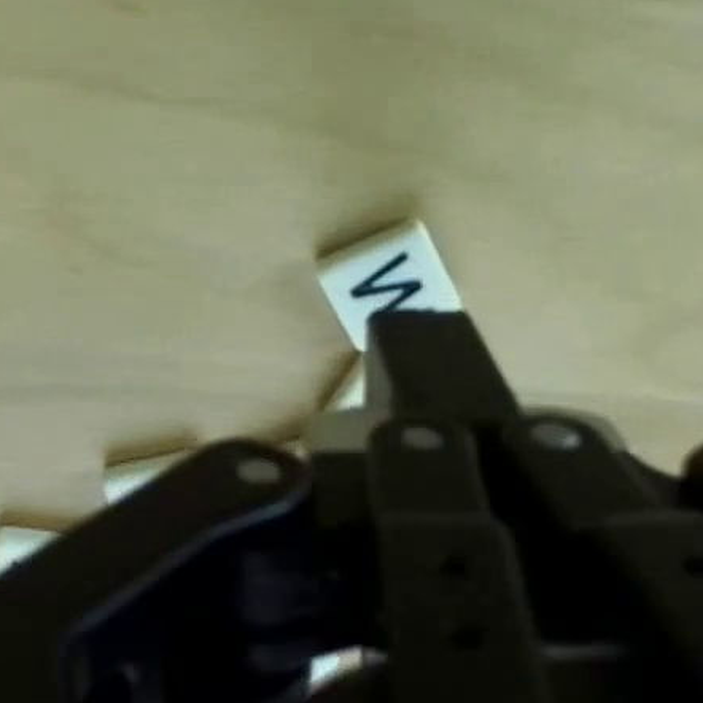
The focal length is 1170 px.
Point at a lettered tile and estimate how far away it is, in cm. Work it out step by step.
Position in the image: (382, 274)
Endpoints: (333, 308), (440, 262)
Size in pixels = sqrt((440 - 333)**2 + (308 - 262)**2) = 116 px
Physical size ~ 1.9 cm
Depth = focal length * physical size / size in pixels = 1170 * 1.9 / 116 = 19.2 cm
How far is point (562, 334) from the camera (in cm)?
20.0
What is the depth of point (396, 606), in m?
0.092
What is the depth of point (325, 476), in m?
0.130
